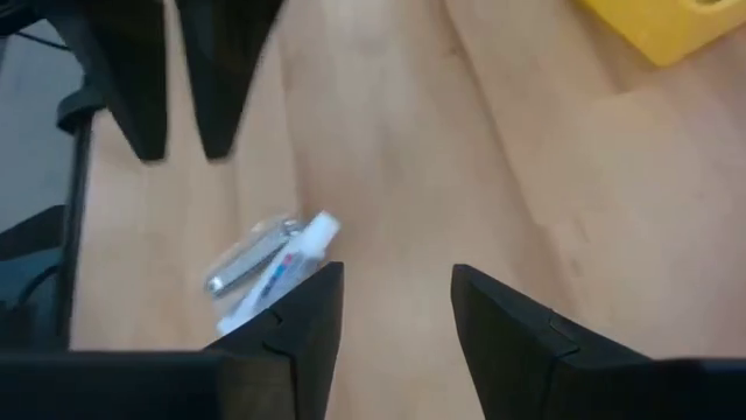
Q: the small white toothpaste tube @ (x=294, y=264) less than 240 mm from the end effector fingertips
(Y/N)
A: Y
